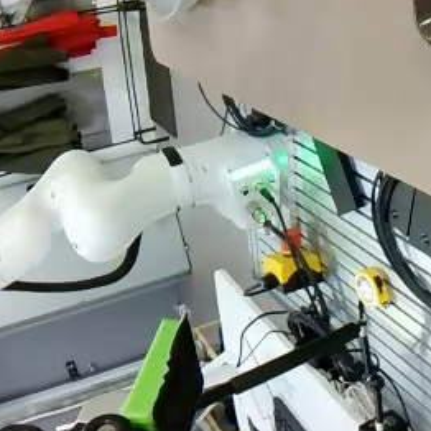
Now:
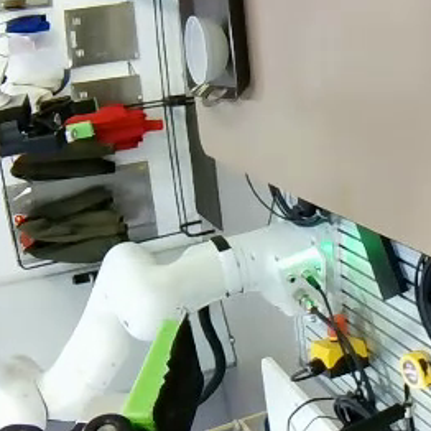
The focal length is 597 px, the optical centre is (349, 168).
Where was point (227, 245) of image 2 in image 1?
[180, 160]
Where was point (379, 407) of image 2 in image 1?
[333, 323]
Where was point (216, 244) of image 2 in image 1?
[168, 158]
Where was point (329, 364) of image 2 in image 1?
[283, 279]
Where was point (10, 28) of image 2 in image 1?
out of view
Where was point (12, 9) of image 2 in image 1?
out of view
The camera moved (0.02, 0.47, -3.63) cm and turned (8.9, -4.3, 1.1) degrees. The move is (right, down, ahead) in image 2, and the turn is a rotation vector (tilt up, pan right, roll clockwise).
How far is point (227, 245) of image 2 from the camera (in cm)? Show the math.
Match in image 1: (180, 160)
Lens distortion: too large to triangulate
Depth ≈ 106.8 cm
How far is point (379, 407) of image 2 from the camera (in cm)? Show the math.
Match in image 1: (333, 323)
Lens distortion: too large to triangulate
Depth ≈ 104.3 cm
